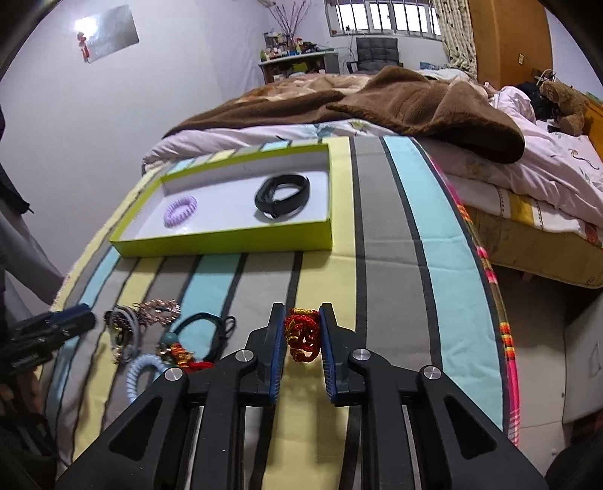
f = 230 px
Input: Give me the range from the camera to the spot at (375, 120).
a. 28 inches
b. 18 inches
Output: b
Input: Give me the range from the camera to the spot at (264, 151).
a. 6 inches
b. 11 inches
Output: b
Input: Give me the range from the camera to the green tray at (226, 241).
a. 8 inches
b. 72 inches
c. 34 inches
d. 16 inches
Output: a
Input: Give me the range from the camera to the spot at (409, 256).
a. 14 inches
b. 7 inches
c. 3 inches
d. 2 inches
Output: b
